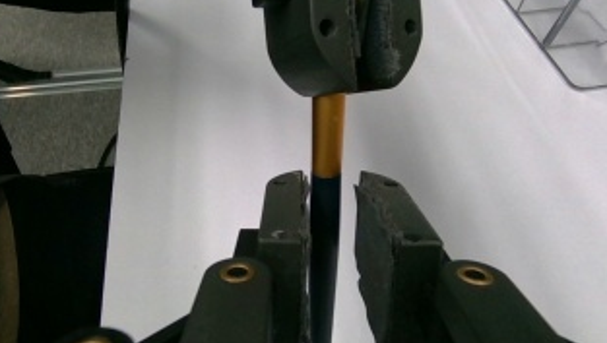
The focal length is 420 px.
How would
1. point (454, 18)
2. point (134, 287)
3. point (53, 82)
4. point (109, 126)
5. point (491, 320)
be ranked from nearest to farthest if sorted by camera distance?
point (491, 320)
point (134, 287)
point (454, 18)
point (109, 126)
point (53, 82)

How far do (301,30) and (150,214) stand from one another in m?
0.184

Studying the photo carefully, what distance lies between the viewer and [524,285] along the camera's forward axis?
20.9 cm

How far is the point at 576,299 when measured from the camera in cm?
20.6

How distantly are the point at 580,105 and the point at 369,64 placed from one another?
10.48 inches

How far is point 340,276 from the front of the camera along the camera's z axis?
210 millimetres

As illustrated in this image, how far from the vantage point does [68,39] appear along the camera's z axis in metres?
1.199

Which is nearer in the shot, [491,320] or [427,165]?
[491,320]

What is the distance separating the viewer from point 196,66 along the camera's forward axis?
29.1 cm

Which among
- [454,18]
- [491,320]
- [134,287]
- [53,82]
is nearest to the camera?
[491,320]

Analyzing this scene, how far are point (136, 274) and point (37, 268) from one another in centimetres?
15.2

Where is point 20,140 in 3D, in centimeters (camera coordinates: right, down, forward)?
(-68.6, -7.5, 98.7)

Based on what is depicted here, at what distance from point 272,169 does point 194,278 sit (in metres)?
0.075

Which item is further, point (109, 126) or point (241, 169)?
point (109, 126)

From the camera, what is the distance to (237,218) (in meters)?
0.226

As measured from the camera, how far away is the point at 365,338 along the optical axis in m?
0.193

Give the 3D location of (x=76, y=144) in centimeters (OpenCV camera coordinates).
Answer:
(-54.5, -6.5, 98.7)

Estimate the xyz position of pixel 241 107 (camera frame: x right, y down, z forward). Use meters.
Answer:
(-0.040, -0.041, 0.272)

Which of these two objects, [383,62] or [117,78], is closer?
[383,62]

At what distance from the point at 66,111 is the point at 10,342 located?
0.916m

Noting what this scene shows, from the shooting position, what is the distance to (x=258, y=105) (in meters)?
0.273

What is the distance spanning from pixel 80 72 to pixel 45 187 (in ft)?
2.989

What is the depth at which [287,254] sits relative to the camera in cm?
7.1
